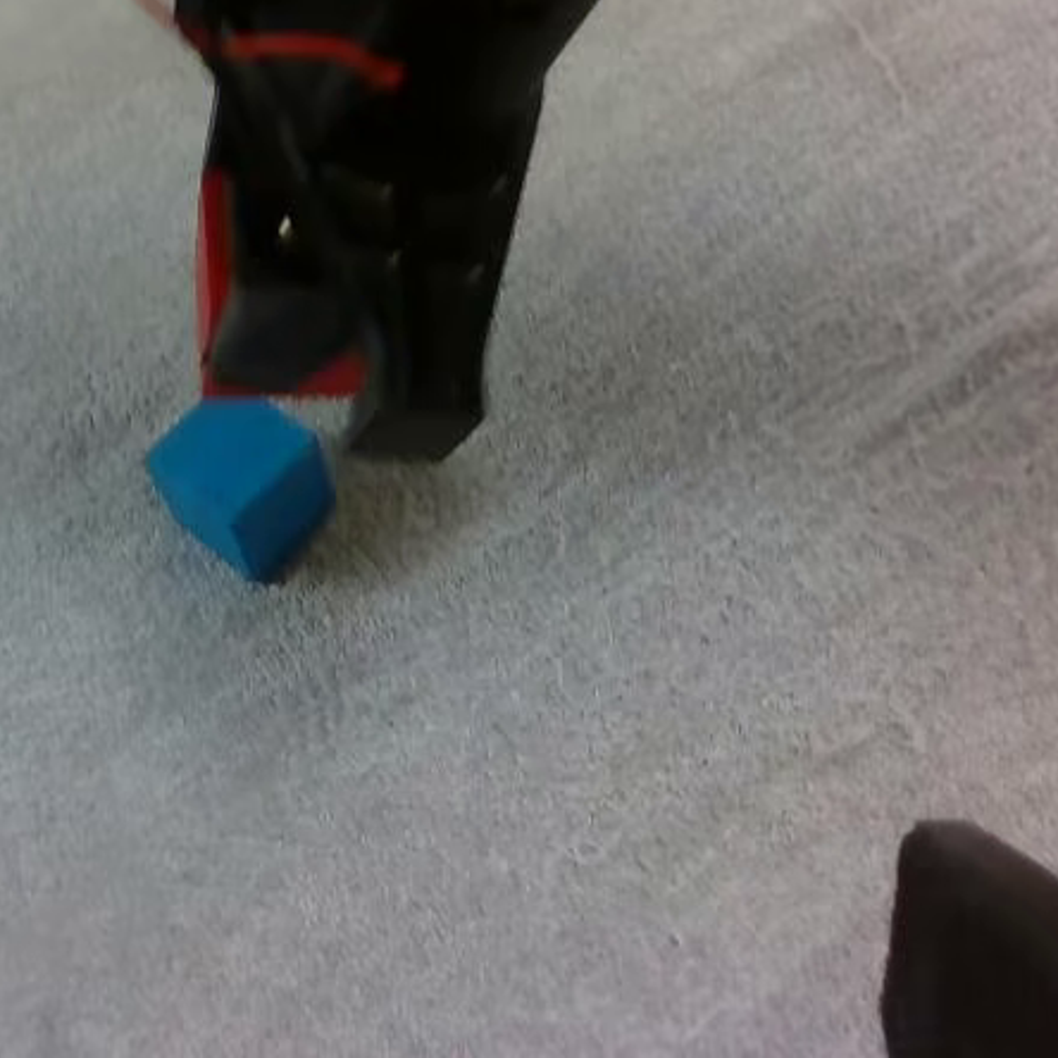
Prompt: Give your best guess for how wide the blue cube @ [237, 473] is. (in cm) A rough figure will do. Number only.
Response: 6

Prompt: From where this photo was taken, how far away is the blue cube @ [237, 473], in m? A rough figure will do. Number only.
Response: 0.44

